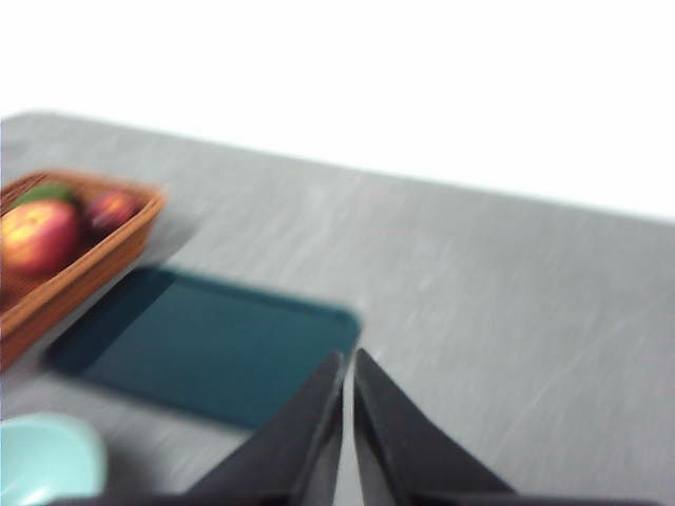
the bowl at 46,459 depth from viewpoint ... 336 mm.
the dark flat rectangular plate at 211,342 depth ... 462 mm.
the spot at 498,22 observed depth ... 642 mm.
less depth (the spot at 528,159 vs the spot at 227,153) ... The spot at 528,159.
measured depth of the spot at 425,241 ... 641 mm.
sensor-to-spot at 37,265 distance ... 479 mm.
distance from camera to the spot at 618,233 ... 689 mm.
